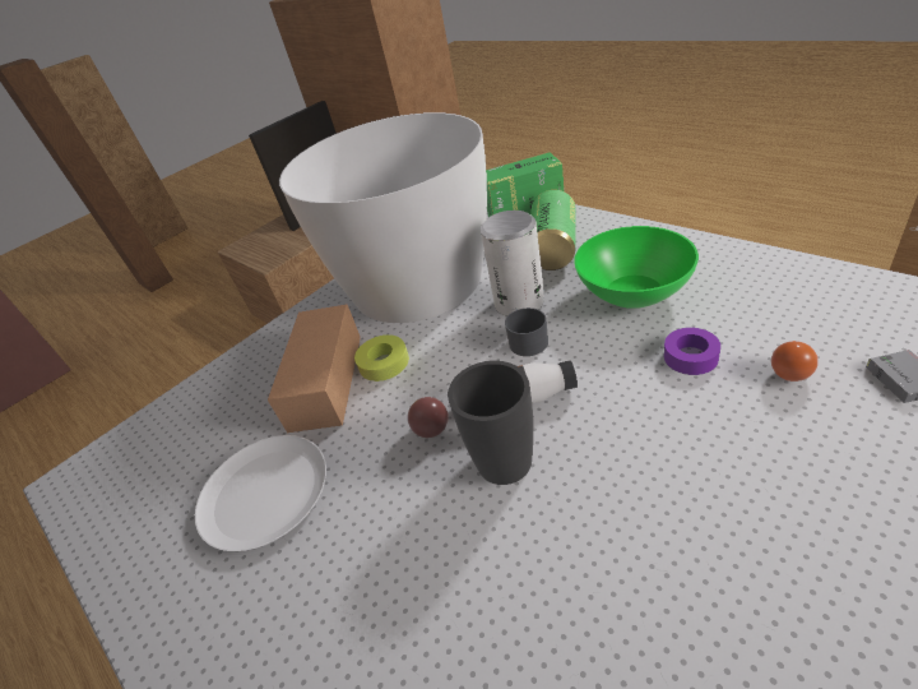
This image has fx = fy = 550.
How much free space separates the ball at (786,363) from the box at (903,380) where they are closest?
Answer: 50 mm
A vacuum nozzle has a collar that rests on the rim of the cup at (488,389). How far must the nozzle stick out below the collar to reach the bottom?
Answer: 101 mm
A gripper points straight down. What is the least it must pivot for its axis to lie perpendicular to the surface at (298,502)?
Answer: 1 deg
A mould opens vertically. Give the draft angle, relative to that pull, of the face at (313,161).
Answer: 2 deg
